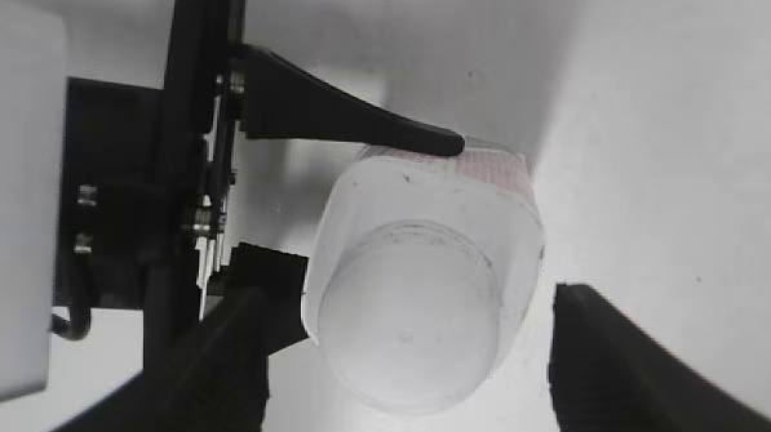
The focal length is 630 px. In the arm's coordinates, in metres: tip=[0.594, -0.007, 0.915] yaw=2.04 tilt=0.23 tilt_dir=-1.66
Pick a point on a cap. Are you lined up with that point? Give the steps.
Cap: at (407, 330)
Going straight down, the gripper lands at: (418, 309)
Error right in the picture ≈ -0.003 m
Error up in the picture ≈ -0.005 m
Picture right, in the arm's axes = (cos(yaw), sin(yaw)) = (cos(2.04), sin(2.04)) = (-0.452, 0.892)
Picture up, in the arm's axes = (-sin(yaw), cos(yaw)) = (-0.892, -0.452)
Move = error right * picture right + error up * picture up = -0.003 * (-0.452, 0.892) + (-0.005) * (-0.892, -0.452) = (0.006, 0.000) m
New position = tip + move = (0.594, -0.007) + (0.006, 0.000) = (0.600, -0.007) m
Distance to move = sqrt(0.006^2 + 0.000^2) = 0.006 m
Lined up (within 0.02 m)? 0.006 < 0.02, so yes
